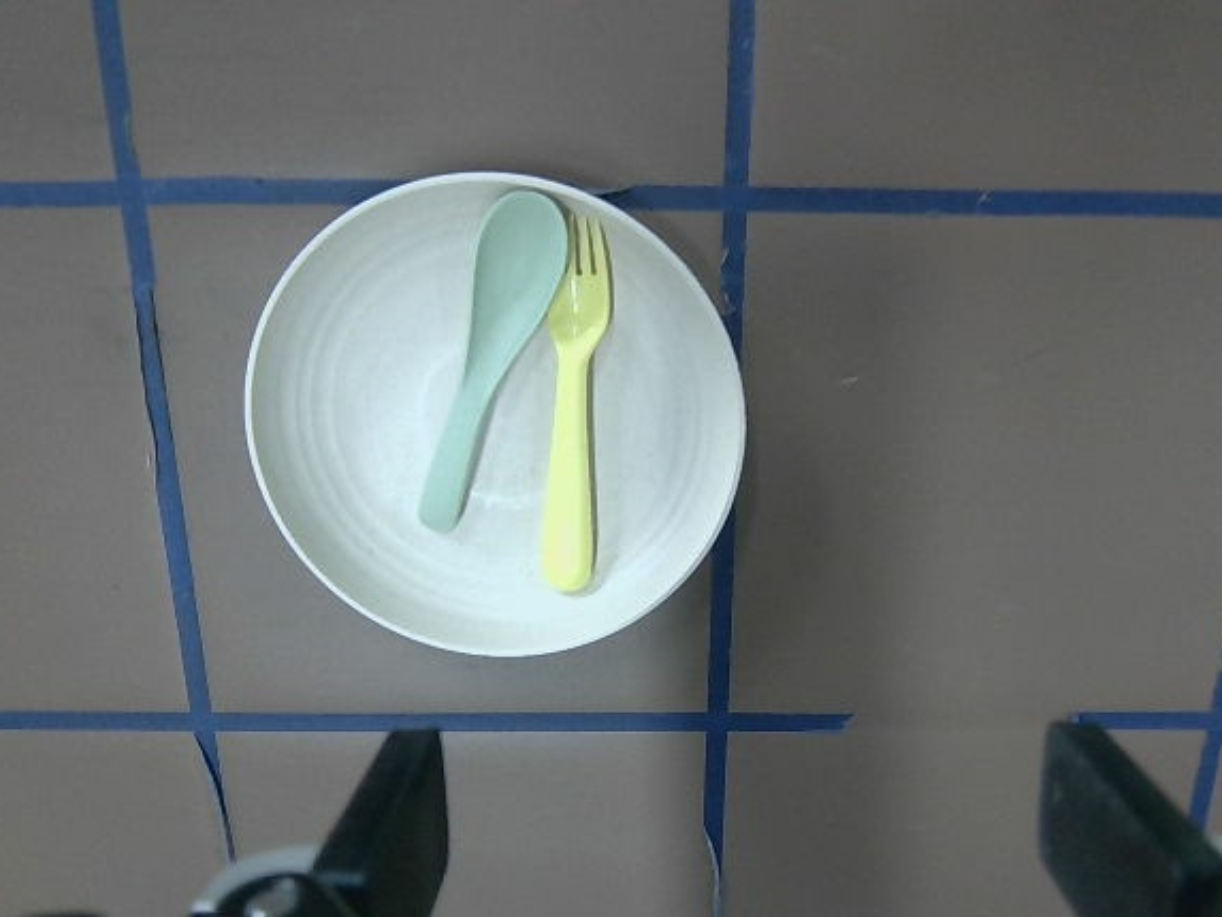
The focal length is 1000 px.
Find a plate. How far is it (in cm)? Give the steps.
Position in the image: (361, 335)
Opposite edges: (246, 414), (743, 414)
Size in pixels = 743 - 246 = 497 px
True size ≈ 19.9 cm
Depth = focal length × true size / size in pixels = 1000 × 19.9 / 497 = 40.0 cm
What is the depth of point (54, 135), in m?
0.387
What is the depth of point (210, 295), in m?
0.409
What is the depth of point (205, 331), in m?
0.413
